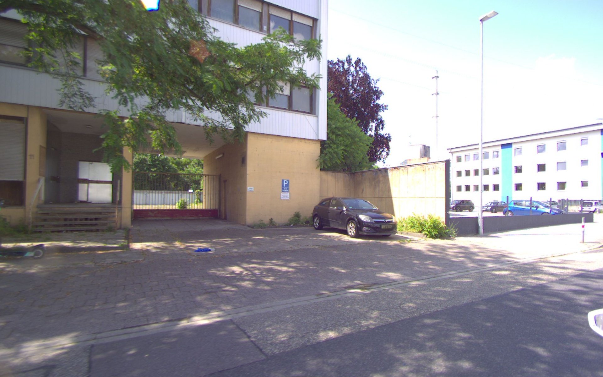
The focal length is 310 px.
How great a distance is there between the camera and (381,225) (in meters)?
10.7

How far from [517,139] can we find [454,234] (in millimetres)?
53760

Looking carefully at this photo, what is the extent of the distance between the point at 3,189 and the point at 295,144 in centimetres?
1106

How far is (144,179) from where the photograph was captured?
16.7m

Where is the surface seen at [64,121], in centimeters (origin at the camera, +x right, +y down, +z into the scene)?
(-997, -277, 1289)

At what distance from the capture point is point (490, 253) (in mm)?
9148

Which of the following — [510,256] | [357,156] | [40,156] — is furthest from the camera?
[357,156]

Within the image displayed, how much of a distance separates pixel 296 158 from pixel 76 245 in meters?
9.82

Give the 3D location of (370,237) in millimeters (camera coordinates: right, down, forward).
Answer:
(2479, 1642, 11443)

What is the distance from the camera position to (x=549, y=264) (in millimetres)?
7634

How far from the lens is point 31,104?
34.3 ft

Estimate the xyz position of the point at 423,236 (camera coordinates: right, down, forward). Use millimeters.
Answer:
(4404, 1624, 11376)

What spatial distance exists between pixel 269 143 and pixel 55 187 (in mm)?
10196

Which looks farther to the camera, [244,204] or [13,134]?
[244,204]

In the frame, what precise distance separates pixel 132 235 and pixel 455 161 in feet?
225

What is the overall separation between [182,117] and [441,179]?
10575mm

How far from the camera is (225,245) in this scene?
359 inches

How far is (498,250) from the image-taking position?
9.57 meters

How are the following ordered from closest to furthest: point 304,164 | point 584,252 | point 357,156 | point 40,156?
point 584,252 → point 40,156 → point 304,164 → point 357,156

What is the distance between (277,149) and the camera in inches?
590

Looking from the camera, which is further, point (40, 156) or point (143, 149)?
point (40, 156)

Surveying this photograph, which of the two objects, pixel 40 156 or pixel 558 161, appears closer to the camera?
pixel 40 156

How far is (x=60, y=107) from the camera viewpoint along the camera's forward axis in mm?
10748
